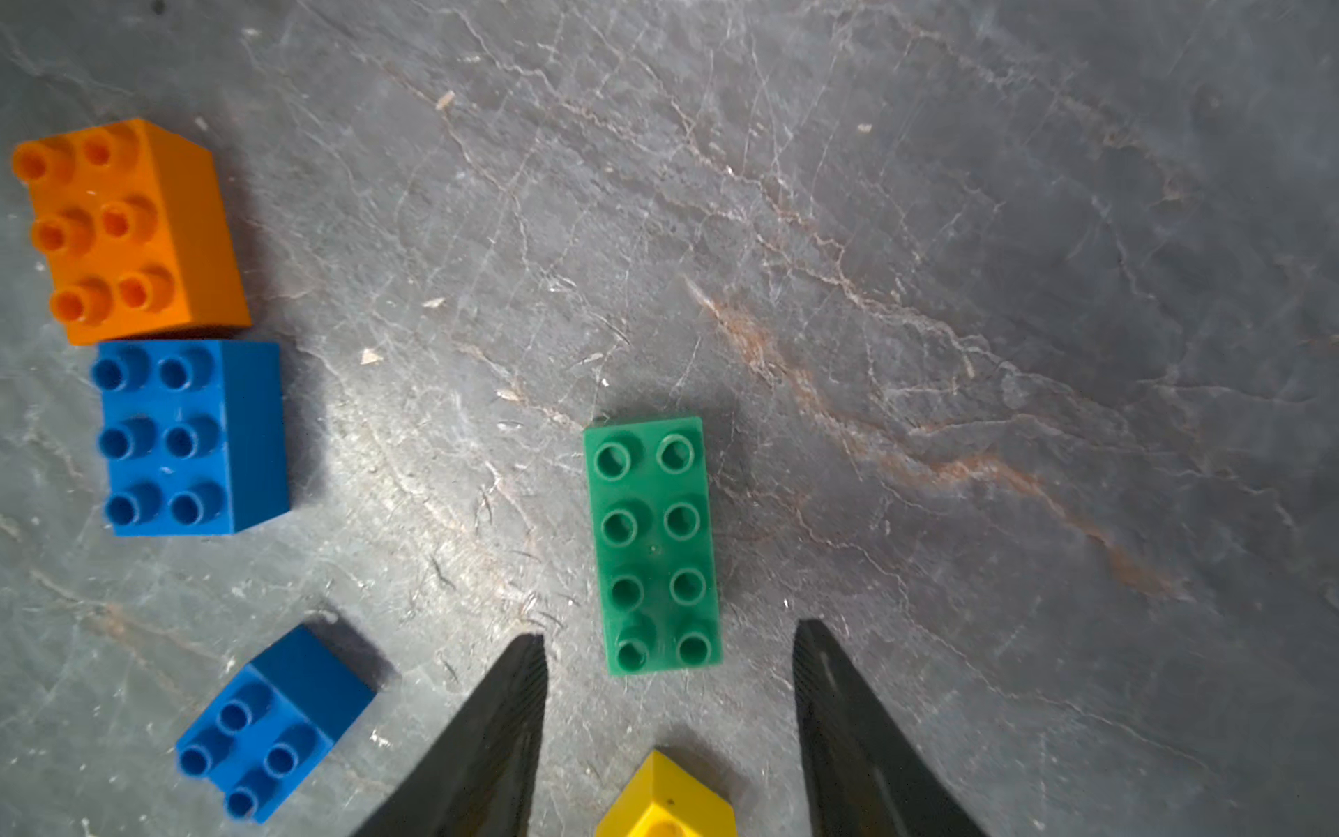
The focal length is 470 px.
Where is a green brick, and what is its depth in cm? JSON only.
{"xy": [644, 460], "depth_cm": 12.2}
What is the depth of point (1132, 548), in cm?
14.5
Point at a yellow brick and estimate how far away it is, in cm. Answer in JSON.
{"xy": [667, 803], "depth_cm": 13.3}
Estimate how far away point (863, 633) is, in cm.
14.7
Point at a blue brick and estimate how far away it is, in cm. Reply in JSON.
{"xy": [192, 399], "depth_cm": 12.2}
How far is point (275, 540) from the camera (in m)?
0.143
